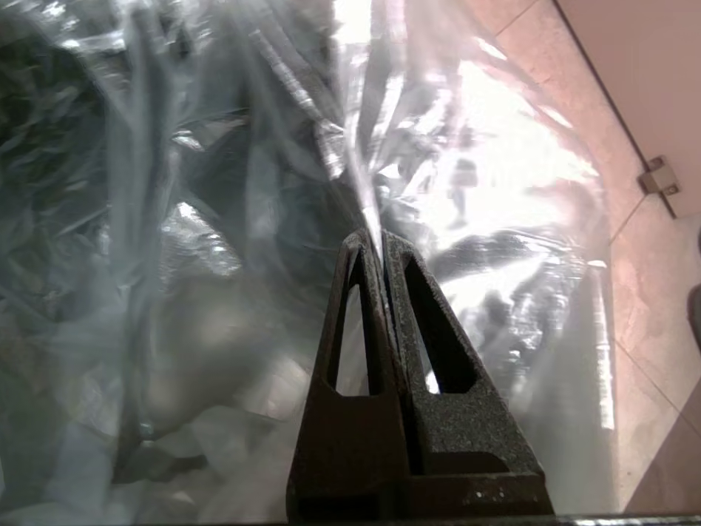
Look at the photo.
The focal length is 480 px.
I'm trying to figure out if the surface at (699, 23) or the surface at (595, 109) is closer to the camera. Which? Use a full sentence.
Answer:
The surface at (699, 23) and the surface at (595, 109) differ in depth, and the closer of them is the surface at (699, 23).
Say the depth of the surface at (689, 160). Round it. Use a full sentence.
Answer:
From the lens, the surface at (689, 160) is about 60 centimeters away.
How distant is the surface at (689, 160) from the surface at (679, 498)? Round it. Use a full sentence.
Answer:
The real-world distance between the surface at (679, 498) and the surface at (689, 160) is approximately 40 centimeters.
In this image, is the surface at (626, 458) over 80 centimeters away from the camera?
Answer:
no
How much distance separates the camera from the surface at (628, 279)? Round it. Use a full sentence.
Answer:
The surface at (628, 279) has a depth from the camera of 58 centimeters.
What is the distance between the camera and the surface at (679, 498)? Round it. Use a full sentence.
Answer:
The camera sees the surface at (679, 498) at a depth of 53 centimeters.
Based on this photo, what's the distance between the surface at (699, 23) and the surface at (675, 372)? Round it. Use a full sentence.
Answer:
The distance of the surface at (699, 23) from the surface at (675, 372) is about 40 centimeters.
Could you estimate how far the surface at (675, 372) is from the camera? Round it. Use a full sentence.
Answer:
The distance from the camera to the surface at (675, 372) is 57 centimeters.
